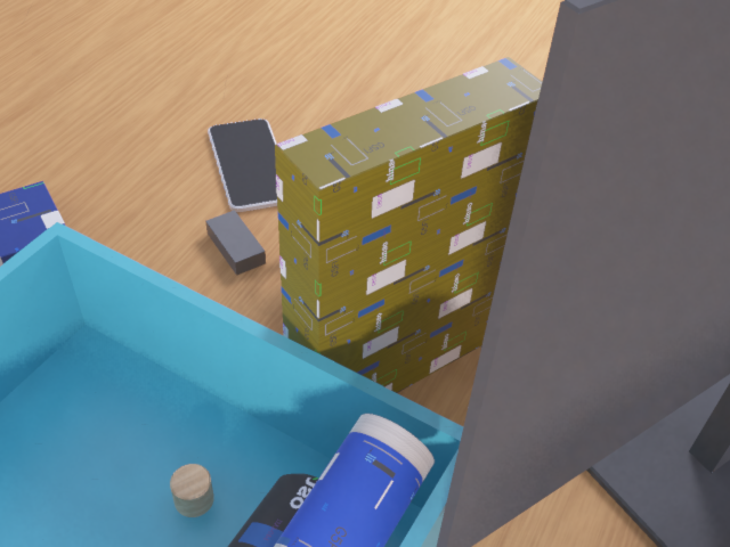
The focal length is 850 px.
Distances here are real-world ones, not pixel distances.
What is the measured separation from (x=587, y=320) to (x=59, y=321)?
52.2cm

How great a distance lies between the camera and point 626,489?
0.697 meters

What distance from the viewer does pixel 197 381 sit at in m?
0.752

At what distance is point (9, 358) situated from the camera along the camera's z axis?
0.726m

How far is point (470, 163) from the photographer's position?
60.2 centimetres

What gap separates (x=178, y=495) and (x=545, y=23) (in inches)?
34.02

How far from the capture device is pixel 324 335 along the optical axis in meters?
0.634

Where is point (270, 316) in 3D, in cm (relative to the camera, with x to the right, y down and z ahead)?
(-9.0, 4.1, 82.1)

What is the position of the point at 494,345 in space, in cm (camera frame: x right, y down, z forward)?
(5.6, 3.1, 36.8)

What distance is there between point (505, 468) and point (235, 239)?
1.509ft

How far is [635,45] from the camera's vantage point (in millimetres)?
279

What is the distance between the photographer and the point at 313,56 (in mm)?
1127

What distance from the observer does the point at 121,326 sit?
76.3 centimetres

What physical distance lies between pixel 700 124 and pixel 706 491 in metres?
0.452

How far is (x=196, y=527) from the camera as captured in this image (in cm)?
66.8

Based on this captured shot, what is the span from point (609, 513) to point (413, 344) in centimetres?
21.1

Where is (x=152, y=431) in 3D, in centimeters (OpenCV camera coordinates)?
(-18.0, 13.4, 72.5)
